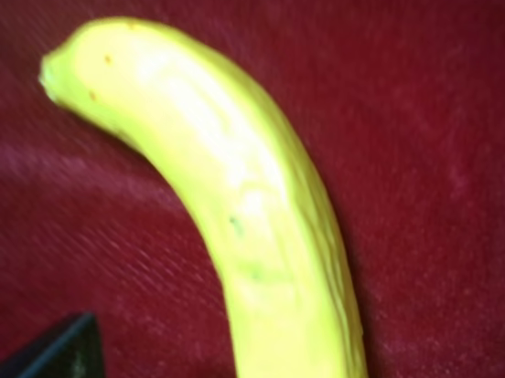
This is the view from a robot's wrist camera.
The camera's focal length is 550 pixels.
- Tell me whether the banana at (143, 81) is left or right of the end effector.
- Left
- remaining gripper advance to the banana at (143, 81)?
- About 4.7 cm
